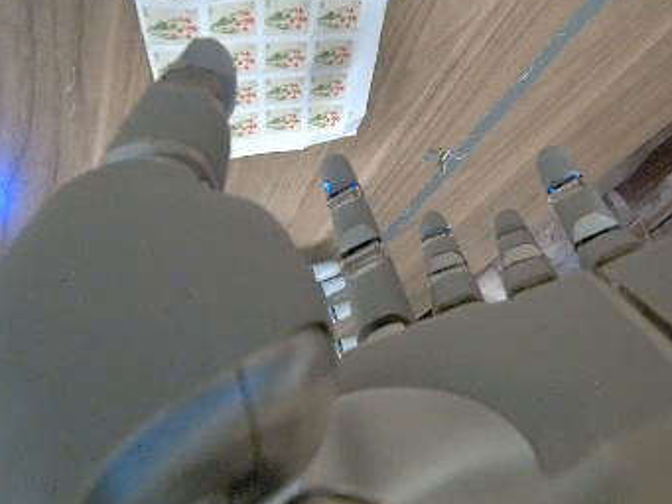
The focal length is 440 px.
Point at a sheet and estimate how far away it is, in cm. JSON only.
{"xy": [265, 18], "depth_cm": 19.6}
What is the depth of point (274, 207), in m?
0.326
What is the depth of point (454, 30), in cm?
24.6
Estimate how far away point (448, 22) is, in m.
0.240
